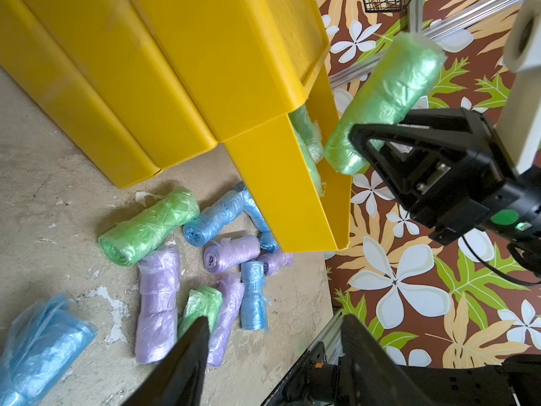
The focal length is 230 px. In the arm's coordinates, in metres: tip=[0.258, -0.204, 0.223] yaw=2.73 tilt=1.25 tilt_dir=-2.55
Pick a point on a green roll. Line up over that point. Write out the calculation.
Green roll: at (136, 235)
Spot straight below the gripper: (86, 324)
Offset right in the picture: about 0.018 m
Offset up in the picture: about 0.072 m
Picture right, in the arm's axes = (cos(yaw), sin(yaw)) = (cos(2.73), sin(2.73)) = (-0.916, 0.400)
Picture up, in the arm's axes = (-sin(yaw), cos(yaw)) = (-0.400, -0.916)
Move = offset right * picture right + offset up * picture up = 0.018 * (-0.916, 0.400) + 0.072 * (-0.400, -0.916) = (-0.045, -0.059) m
Goal = tip + move = (0.258, -0.204) + (-0.045, -0.059) = (0.213, -0.263) m
Length of the move = sqrt((-0.045)^2 + (-0.059)^2) = 0.074 m
Lined up to begin with (within 0.02 m)? 0.074 >= 0.02, so no
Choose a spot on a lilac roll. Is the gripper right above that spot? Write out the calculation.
Lilac roll: at (156, 339)
Spot straight below the gripper: (86, 324)
Offset right in the picture: about 0.065 m
Offset up in the picture: about -0.013 m
Picture right, in the arm's axes = (cos(yaw), sin(yaw)) = (cos(2.73), sin(2.73)) = (-0.916, 0.400)
Picture up, in the arm's axes = (-sin(yaw), cos(yaw)) = (-0.400, -0.916)
Move = offset right * picture right + offset up * picture up = 0.065 * (-0.916, 0.400) + (-0.013) * (-0.400, -0.916) = (-0.054, 0.038) m
Goal = tip + move = (0.258, -0.204) + (-0.054, 0.038) = (0.204, -0.166) m
Length of the move = sqrt((-0.054)^2 + 0.038^2) = 0.066 m
Lined up (within 0.02 m)? 0.066 >= 0.02, so no
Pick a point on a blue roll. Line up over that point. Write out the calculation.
Blue roll: at (253, 305)
Spot straight below the gripper: (86, 324)
Offset right in the picture: about 0.220 m
Offset up in the picture: about 0.023 m
Picture right, in the arm's axes = (cos(yaw), sin(yaw)) = (cos(2.73), sin(2.73)) = (-0.916, 0.400)
Picture up, in the arm's axes = (-sin(yaw), cos(yaw)) = (-0.400, -0.916)
Move = offset right * picture right + offset up * picture up = 0.220 * (-0.916, 0.400) + 0.023 * (-0.400, -0.916) = (-0.211, 0.067) m
Goal = tip + move = (0.258, -0.204) + (-0.211, 0.067) = (0.047, -0.137) m
Length of the move = sqrt((-0.211)^2 + 0.067^2) = 0.221 m
Lined up to begin with (within 0.02 m)? 0.221 >= 0.02, so no
